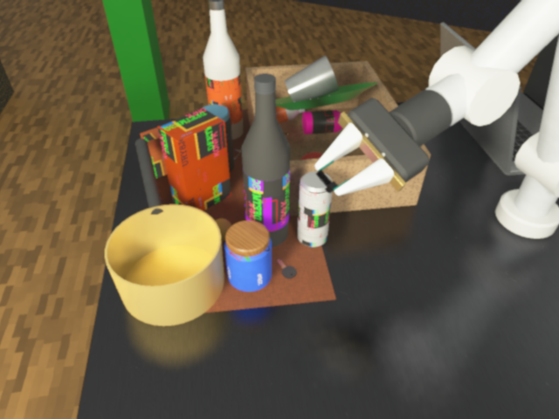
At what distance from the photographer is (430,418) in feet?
1.84

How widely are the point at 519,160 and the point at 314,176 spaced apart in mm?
367

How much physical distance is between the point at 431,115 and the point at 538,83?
2.629 ft

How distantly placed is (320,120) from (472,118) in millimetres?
453

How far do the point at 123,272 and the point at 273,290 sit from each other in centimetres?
24.5

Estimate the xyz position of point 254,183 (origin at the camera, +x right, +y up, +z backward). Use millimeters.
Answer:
(-39, 40, -686)

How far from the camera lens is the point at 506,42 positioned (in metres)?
0.56

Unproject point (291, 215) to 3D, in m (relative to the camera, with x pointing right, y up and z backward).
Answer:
(0.022, -0.011, -0.838)

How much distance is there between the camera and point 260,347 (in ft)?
2.08

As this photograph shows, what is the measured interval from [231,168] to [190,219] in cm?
23.0

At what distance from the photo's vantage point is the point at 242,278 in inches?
26.73

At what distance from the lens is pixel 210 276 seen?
0.64 metres

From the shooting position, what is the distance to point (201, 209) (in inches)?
33.09

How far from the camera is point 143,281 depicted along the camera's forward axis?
715mm

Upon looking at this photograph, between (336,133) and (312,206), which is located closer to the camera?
(312,206)

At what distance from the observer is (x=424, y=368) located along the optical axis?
61.1 cm

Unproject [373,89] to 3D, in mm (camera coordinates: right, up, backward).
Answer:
(217, 277, -1013)

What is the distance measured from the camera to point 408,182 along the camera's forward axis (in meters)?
0.82

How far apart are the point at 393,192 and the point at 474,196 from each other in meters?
0.18
